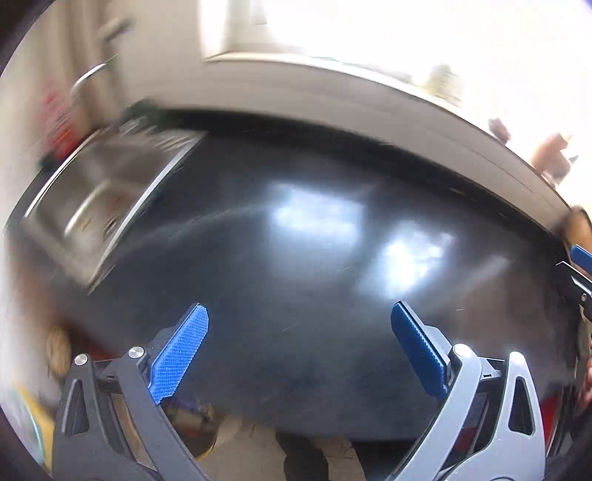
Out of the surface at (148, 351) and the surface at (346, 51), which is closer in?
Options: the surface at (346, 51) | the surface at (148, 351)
the surface at (148, 351)
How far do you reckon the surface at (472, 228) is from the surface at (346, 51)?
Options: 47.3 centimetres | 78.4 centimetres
47.3 centimetres
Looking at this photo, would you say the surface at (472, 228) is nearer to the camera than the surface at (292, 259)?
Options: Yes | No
No
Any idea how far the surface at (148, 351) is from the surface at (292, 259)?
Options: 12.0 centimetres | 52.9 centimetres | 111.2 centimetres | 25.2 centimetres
25.2 centimetres
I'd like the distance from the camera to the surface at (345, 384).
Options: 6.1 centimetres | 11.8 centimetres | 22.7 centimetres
22.7 centimetres
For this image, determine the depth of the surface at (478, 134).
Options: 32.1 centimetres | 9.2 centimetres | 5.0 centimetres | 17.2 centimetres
32.1 centimetres
